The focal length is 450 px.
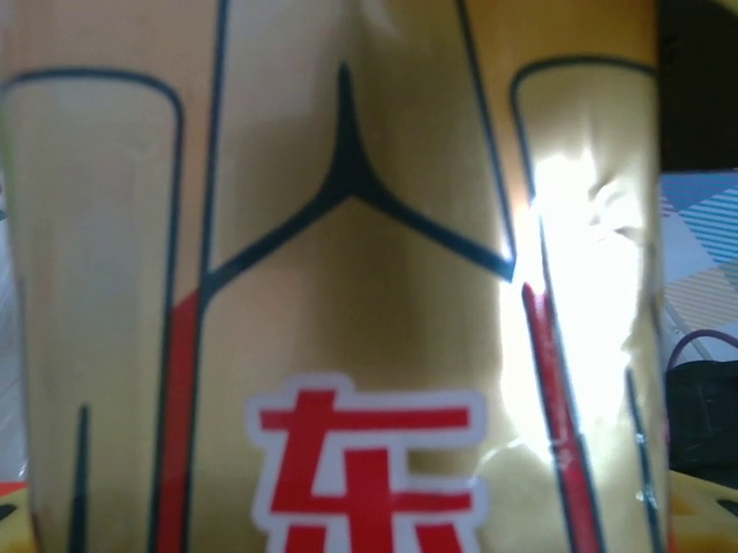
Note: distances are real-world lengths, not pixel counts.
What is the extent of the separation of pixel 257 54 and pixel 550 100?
3.8 cm

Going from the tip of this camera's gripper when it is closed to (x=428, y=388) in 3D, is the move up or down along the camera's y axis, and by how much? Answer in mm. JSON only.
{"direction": "up", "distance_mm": 21}

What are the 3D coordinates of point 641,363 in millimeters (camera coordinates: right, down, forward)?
(38, 12, 61)

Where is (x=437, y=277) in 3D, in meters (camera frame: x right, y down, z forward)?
(0.010, 0.000, 0.059)

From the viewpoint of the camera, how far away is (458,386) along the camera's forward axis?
0.191 feet

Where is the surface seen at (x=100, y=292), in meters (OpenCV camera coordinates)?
(-0.034, 0.002, 0.059)

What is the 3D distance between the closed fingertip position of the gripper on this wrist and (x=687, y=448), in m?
0.320

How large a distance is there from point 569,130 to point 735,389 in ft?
1.141

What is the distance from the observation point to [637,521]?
0.056m

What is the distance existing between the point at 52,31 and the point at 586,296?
76mm

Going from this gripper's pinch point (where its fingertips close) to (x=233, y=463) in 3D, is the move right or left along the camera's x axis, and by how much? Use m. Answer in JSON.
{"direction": "left", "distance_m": 0.017}

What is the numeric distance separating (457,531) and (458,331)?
26mm

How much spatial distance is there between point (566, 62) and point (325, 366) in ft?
0.165

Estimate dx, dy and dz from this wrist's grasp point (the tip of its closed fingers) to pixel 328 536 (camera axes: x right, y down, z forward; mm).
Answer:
(-5, -2, -36)

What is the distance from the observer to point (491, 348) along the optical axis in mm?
58

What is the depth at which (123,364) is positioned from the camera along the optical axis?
2.30 inches

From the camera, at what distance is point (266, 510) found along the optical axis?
0.190ft

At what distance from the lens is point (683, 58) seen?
0.216 feet

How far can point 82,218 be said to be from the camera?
2.29 inches

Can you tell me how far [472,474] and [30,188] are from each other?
0.069 metres

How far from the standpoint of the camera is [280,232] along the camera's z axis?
0.190 ft

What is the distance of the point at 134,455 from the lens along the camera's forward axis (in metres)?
0.058
